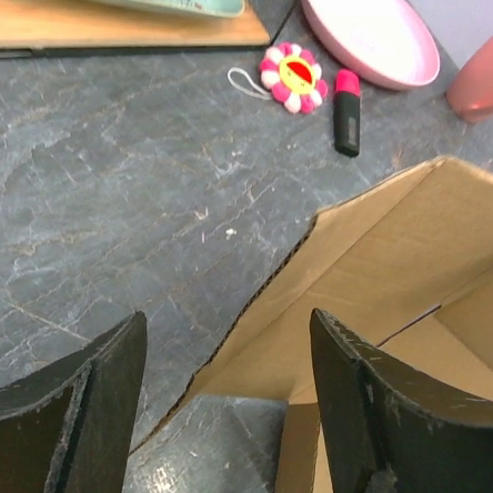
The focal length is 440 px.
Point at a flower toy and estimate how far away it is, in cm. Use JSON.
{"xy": [291, 74], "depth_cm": 40.1}
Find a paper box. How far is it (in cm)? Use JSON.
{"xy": [418, 244], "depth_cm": 15.0}
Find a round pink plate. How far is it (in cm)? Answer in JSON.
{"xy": [380, 39], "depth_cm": 53.2}
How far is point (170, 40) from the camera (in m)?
0.357
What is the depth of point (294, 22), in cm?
47.4
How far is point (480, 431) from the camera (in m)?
0.046
